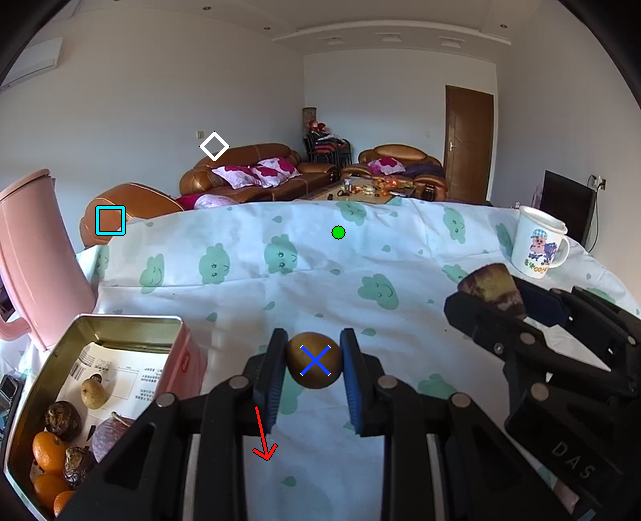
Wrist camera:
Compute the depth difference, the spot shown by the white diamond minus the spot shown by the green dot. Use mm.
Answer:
2165
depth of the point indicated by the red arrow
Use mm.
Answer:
120
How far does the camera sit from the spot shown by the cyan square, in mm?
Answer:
914
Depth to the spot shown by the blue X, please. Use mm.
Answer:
100
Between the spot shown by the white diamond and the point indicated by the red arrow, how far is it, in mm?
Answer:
3130
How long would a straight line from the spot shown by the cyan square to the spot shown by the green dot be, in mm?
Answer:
1241
